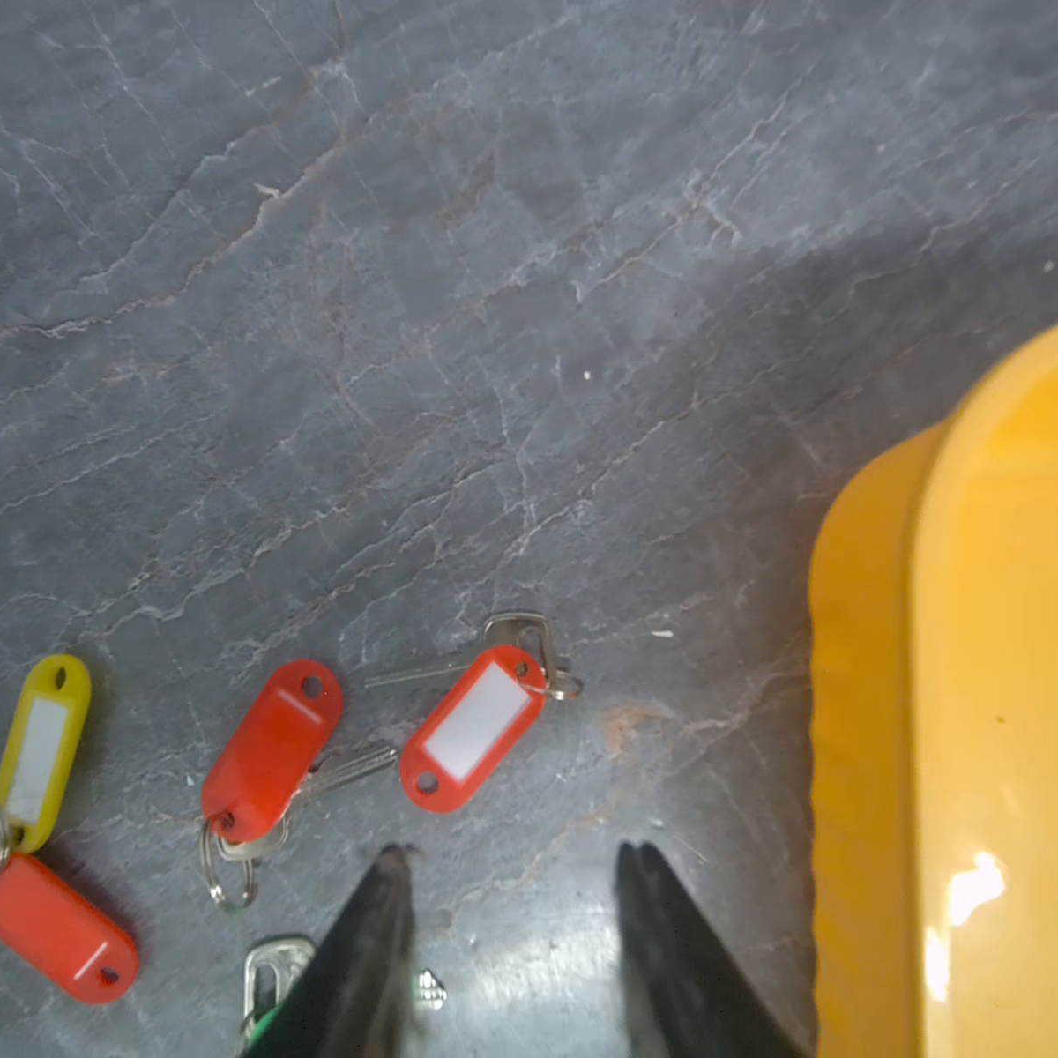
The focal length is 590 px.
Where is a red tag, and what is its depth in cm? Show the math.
Position in the image: (293, 718)
Edge pixels: (237, 730), (308, 773)
Span in pixels = √((308 - 237)² + (773 - 730)²) = 83 px
Real span ≈ 2.2 cm
Depth = focal length × real span / span in pixels = 590 × 2.2 / 83 = 15.6 cm
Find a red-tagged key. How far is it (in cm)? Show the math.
Position in the image: (493, 707)
Edge pixels: (413, 801), (531, 658)
Span in pixels = √((531 - 413)² + (801 - 658)²) = 185 px
Real span ≈ 4.9 cm
Depth = focal length × real span / span in pixels = 590 × 4.9 / 185 = 15.6 cm
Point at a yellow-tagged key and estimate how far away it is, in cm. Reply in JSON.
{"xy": [52, 707], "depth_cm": 16.0}
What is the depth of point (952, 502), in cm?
10.2
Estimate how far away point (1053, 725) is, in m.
0.159
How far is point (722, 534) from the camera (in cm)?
16.7
